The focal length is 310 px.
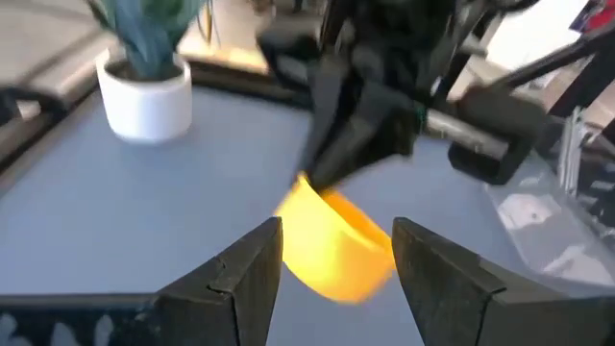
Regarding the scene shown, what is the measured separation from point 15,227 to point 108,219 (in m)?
0.066

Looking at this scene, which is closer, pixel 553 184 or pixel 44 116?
pixel 44 116

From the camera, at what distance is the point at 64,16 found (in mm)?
2303

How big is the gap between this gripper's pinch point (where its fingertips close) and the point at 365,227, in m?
0.084

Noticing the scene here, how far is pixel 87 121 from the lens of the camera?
36.5 centimetres

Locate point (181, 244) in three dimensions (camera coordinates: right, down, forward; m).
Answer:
(-0.116, 0.062, 0.280)

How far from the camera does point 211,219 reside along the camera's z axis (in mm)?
308

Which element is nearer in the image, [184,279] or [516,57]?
[184,279]

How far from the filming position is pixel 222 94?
1.561ft

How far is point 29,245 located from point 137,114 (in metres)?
0.158

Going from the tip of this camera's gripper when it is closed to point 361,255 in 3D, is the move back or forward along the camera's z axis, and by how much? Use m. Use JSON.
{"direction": "forward", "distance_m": 0.032}

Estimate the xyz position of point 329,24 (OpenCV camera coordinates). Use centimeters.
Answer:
(1.2, -9.3, 18.9)

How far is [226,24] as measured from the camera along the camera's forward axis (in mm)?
2674

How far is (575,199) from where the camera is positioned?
483mm

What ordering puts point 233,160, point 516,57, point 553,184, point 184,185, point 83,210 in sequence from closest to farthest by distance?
point 83,210 → point 184,185 → point 233,160 → point 553,184 → point 516,57

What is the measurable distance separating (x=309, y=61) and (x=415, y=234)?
0.154 metres

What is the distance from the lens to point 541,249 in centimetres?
37.8

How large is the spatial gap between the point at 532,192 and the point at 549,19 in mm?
3728

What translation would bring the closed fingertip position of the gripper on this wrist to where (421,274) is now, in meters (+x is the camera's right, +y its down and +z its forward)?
(0.020, 0.007, -0.026)

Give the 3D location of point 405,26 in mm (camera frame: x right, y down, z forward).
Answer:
(53, -83, 172)

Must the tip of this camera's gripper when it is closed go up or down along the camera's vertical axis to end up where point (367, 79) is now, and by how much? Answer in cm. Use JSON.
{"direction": "up", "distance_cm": 7.4}

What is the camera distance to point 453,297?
0.069 m

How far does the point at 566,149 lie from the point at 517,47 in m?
3.725

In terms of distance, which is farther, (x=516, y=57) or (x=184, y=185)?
(x=516, y=57)

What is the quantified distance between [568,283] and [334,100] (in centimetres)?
36.7

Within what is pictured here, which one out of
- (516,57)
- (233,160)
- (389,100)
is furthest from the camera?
(516,57)

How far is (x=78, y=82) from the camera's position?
0.392m
